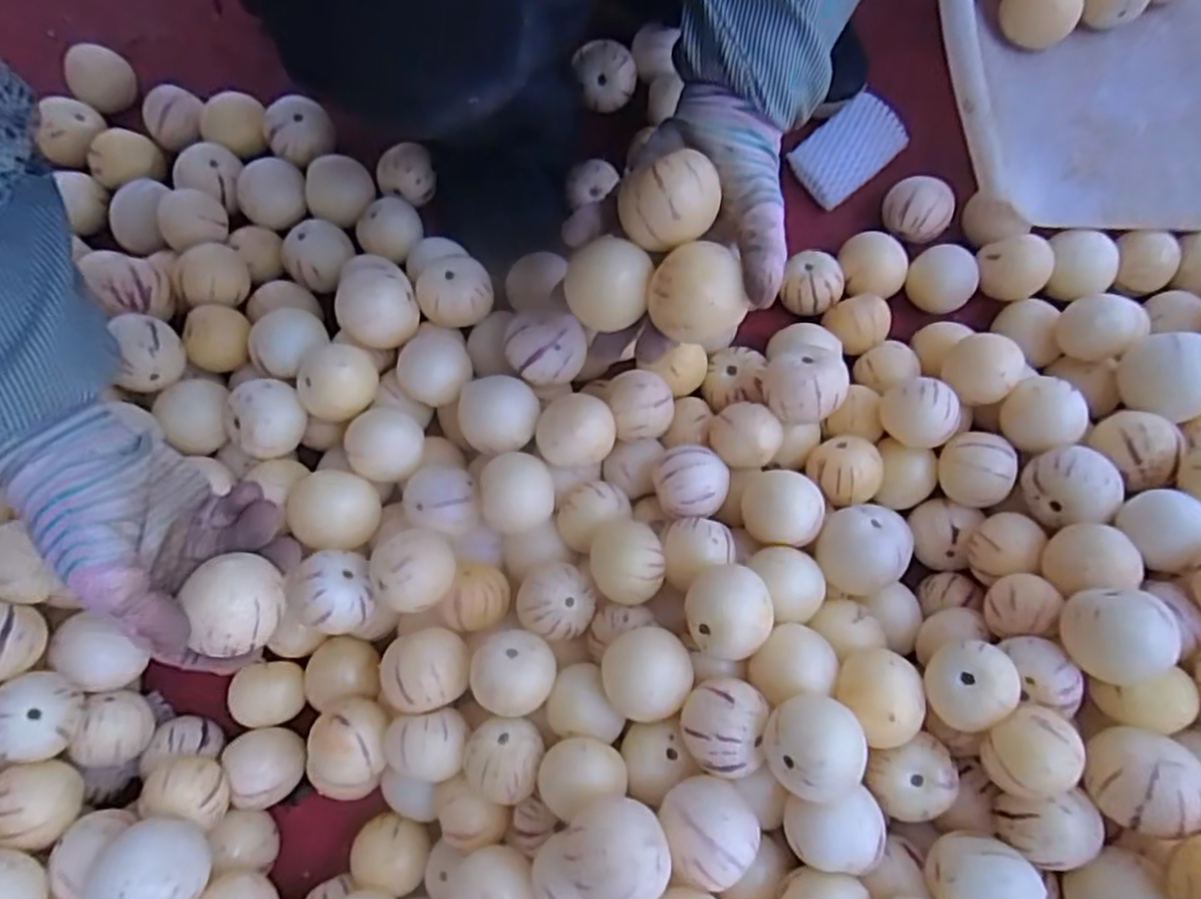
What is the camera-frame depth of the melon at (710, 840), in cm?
38.1
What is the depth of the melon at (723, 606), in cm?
41.2
